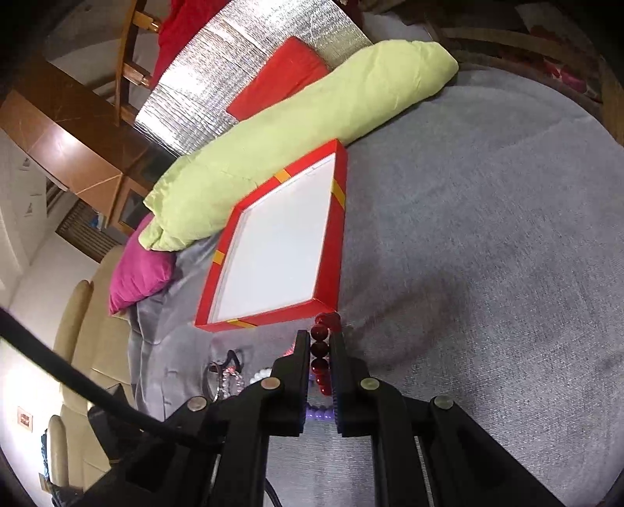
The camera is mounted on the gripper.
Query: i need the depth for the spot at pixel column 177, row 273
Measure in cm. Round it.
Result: It's about 70 cm away.
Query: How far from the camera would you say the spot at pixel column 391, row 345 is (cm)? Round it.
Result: Around 16 cm.
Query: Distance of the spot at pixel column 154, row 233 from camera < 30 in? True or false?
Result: True.
